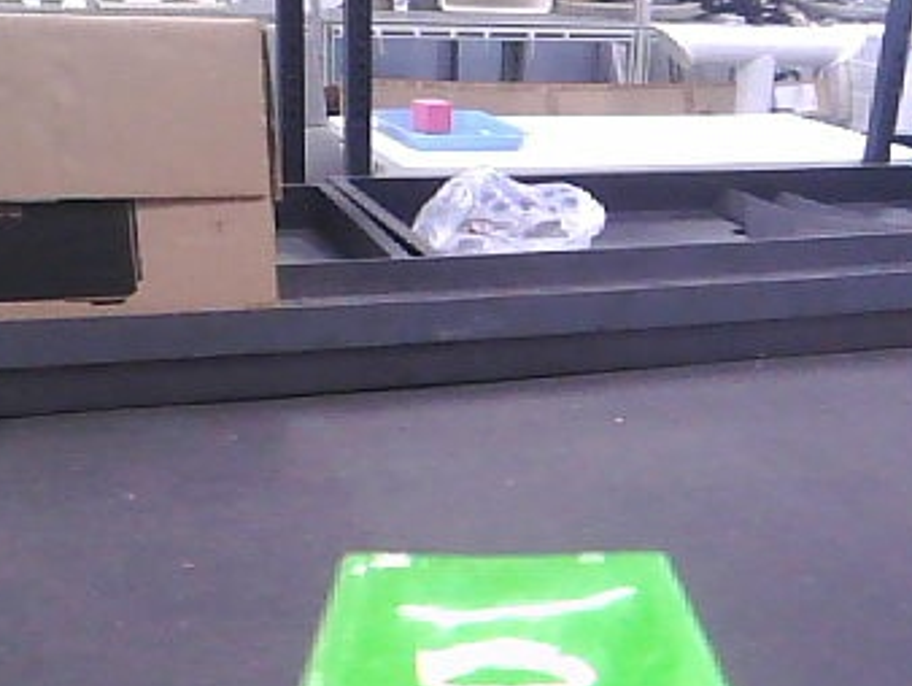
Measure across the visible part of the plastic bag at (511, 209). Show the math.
True span ≈ 25.3 cm
Endpoints: (418, 214), (599, 205)
Span in the image = √((599 − 418)² + (214 − 205)²) = 181 px
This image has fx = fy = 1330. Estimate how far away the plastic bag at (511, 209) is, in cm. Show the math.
Distance = focal length × true span ÷ span in the image = 1330 × 25.3 ÷ 181 = 185.9 cm
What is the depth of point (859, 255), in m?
1.438
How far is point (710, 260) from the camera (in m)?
1.392
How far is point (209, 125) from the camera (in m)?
0.989
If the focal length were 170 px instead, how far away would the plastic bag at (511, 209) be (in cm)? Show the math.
Distance = focal length × true span ÷ span in the image = 170 × 25.3 ÷ 181 = 23.8 cm
